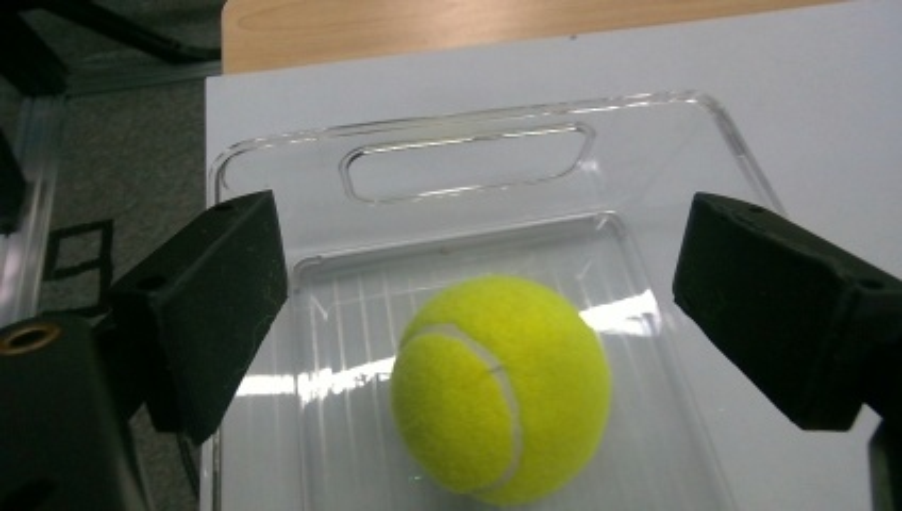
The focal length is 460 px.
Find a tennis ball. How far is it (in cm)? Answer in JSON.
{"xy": [498, 373], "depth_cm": 11.4}
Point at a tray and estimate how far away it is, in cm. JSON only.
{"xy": [535, 192], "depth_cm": 21.6}
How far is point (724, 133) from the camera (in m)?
0.140
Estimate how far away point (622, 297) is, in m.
0.197
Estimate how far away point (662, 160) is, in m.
0.181
